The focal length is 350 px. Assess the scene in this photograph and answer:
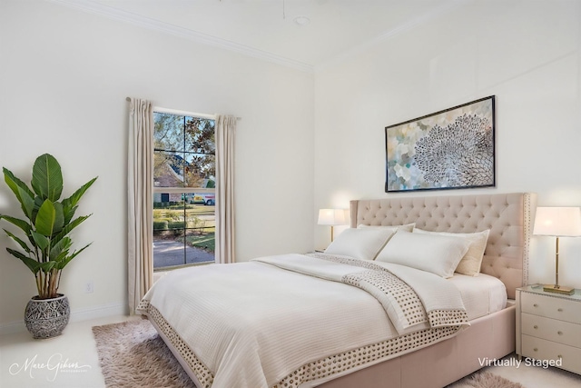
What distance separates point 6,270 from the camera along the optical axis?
3074mm

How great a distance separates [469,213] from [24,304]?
159 inches

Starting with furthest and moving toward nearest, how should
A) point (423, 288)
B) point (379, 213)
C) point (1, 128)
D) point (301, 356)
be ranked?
point (379, 213) > point (1, 128) > point (423, 288) > point (301, 356)

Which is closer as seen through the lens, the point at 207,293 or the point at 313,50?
the point at 207,293

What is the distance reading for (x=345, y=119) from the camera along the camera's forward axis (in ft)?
14.9

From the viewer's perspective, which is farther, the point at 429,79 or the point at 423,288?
the point at 429,79

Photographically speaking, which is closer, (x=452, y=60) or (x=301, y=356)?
(x=301, y=356)

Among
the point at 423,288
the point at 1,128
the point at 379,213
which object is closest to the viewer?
the point at 423,288

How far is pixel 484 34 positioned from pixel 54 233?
409 centimetres

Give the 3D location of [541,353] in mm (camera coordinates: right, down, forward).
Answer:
(1704, 1078, 2377)

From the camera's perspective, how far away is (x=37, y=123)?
3.21 metres

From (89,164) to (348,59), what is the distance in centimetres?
327

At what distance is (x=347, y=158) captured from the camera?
451 cm

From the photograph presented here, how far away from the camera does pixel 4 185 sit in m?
3.04

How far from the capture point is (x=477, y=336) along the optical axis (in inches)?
90.5

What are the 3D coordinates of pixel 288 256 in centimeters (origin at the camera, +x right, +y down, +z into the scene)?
(-2, 58, 323)

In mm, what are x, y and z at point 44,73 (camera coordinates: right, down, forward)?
(-2285, -1123, 3258)

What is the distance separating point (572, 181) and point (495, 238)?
2.21ft

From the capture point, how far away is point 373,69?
164 inches

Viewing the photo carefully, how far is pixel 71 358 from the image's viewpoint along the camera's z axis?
254 cm

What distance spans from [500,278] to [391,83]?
7.57ft

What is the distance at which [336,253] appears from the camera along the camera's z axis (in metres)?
3.46

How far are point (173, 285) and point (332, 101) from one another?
3291 mm
